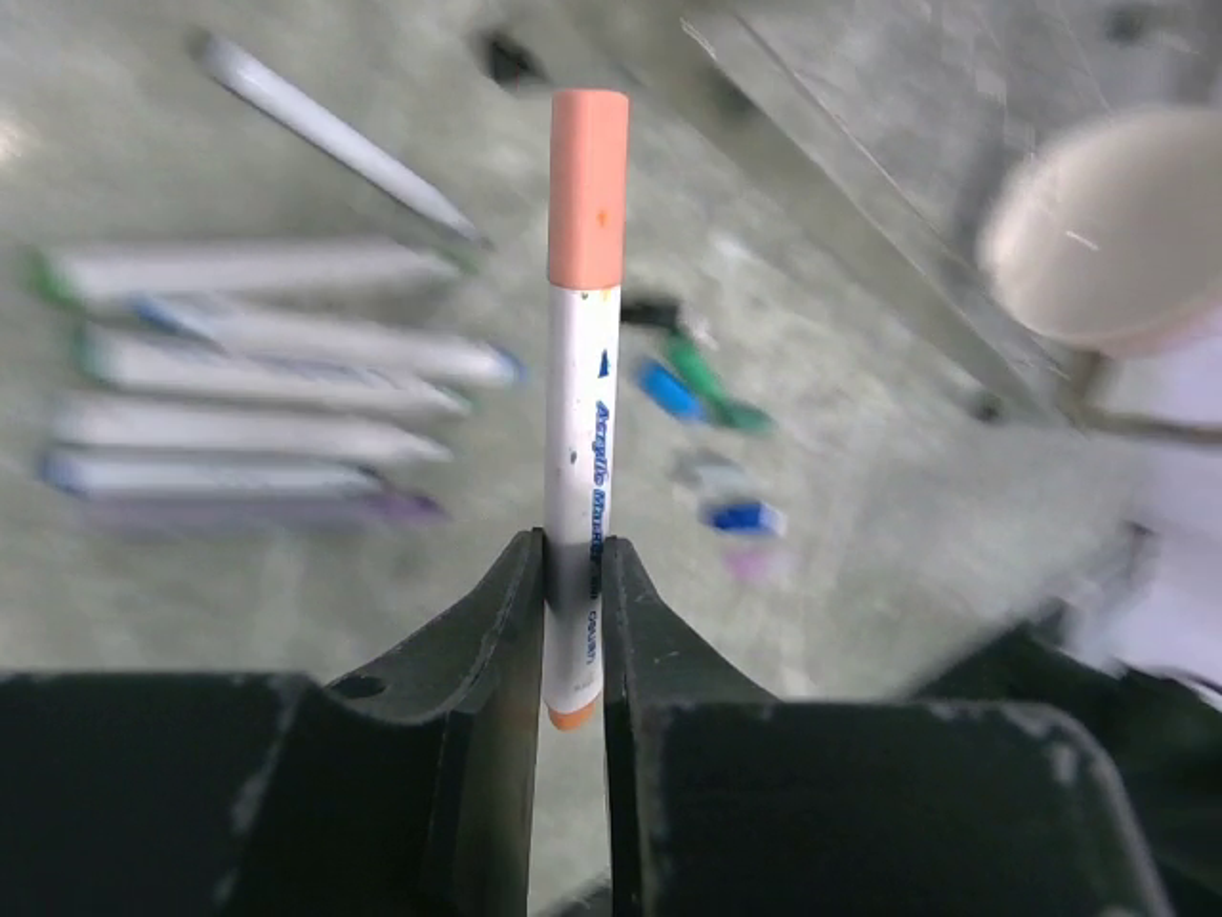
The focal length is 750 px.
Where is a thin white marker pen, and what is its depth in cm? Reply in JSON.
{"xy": [587, 119], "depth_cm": 11.1}
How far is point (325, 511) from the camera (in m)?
0.234
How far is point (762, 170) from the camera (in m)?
0.317
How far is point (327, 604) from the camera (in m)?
0.243
